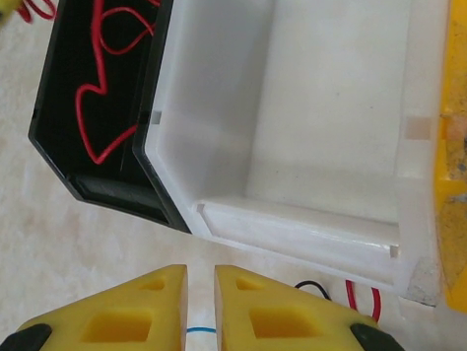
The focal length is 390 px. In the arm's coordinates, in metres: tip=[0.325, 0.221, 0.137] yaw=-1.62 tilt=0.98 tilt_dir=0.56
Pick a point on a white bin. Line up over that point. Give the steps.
White bin: pixel (327, 44)
Going straight down, the gripper lands at: (342, 271)
Offset right in the image ≈ -0.006 m
Offset up in the image ≈ 0.121 m
Image right, in the arm's axes = (cos(yaw), sin(yaw)) = (cos(-1.62), sin(-1.62)) = (-0.049, -0.999)
Image up, in the arm's axes = (-sin(yaw), cos(yaw)) = (0.999, -0.049)
Move = offset right × image right + offset up × image up = -0.006 × (-0.049, -0.999) + 0.121 × (0.999, -0.049) = (0.121, 0.000) m
Target = tip + move = (0.325, 0.221) + (0.121, 0.000) = (0.446, 0.221) m
Distance to move = √(0.121² + 0.000²) = 0.121 m
Lined up before the move (within 0.02 m)? 0.121 ≥ 0.02, so no
